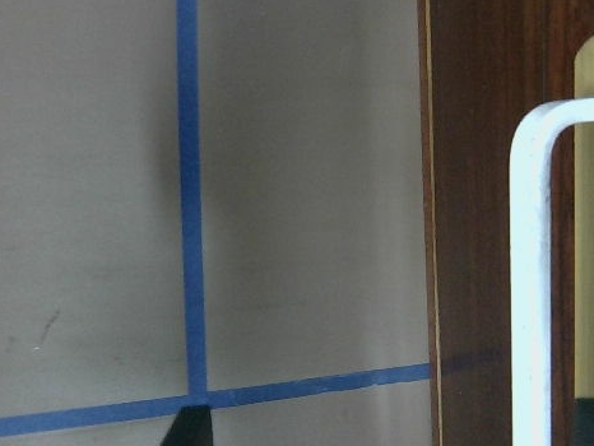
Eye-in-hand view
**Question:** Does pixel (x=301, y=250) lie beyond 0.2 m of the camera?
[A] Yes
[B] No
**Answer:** [A] Yes

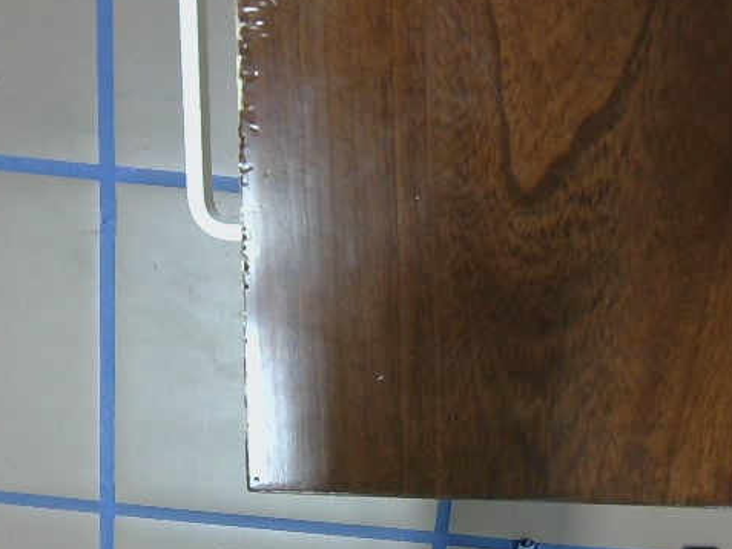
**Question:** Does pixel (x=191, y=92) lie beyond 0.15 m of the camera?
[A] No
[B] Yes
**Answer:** [B] Yes

